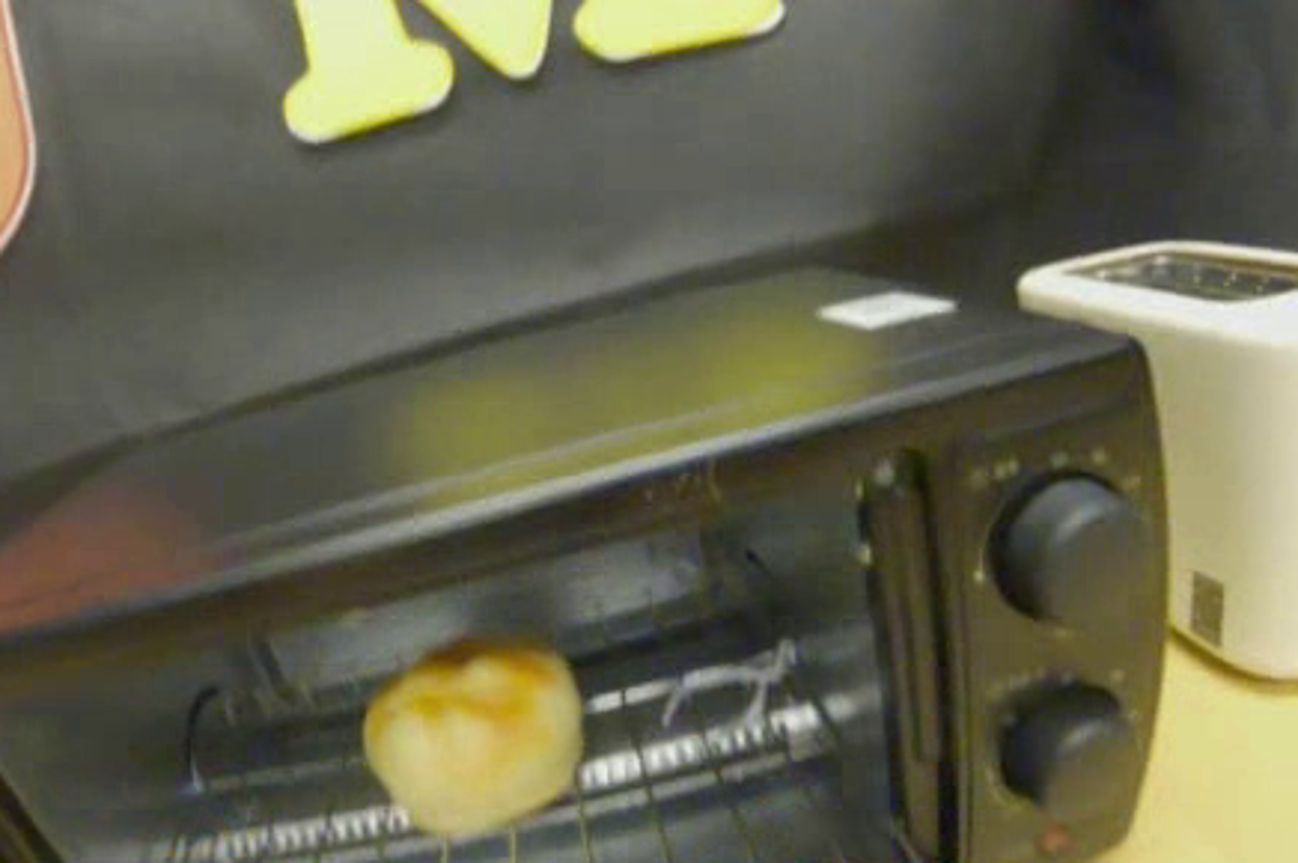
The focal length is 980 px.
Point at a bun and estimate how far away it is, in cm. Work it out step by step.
Location: (474, 727)
Opposite edges: (383, 781), (575, 685)
Span in the image = sqrt((575 - 383)^2 + (781 - 685)^2) = 215 px
Physical span: about 6.2 cm
Depth = focal length * physical span / span in the image = 980 * 6.2 / 215 = 28.3 cm
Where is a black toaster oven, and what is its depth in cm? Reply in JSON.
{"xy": [781, 489], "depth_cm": 19.1}
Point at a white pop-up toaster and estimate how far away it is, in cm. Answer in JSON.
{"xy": [1296, 340], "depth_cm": 24.4}
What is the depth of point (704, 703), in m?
0.345
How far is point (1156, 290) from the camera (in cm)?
34.6
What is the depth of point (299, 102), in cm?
56.3
